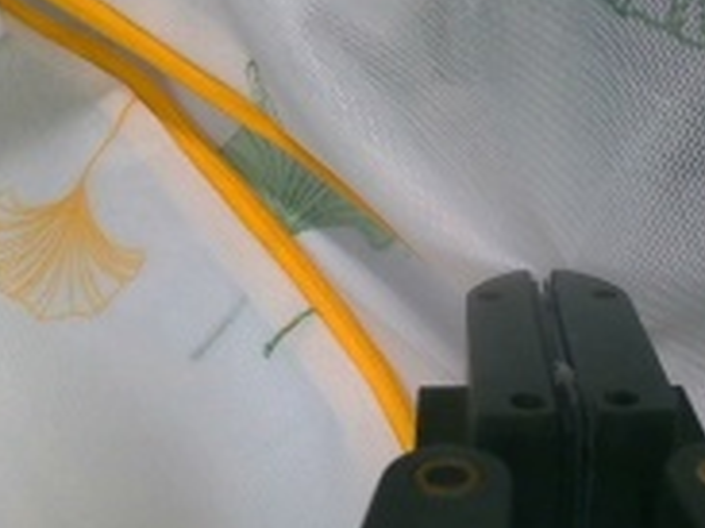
Prompt: What's the distance from my viewpoint to the orange zipper at (209, 152)? Report lengths in mm. Reply in plain English.
Response: The camera is 201 millimetres from the orange zipper at (209, 152).

Prompt: Can you tell how far the spot at pixel (645, 237) is from the camera? Report lengths in mm. Reply in plain English.
Response: Looks like 146 millimetres.

Prompt: How far is the spot at pixel (306, 67) from me, looking through this camera? Report lengths in mm. Reply in plain English.
Response: It's about 182 millimetres away.

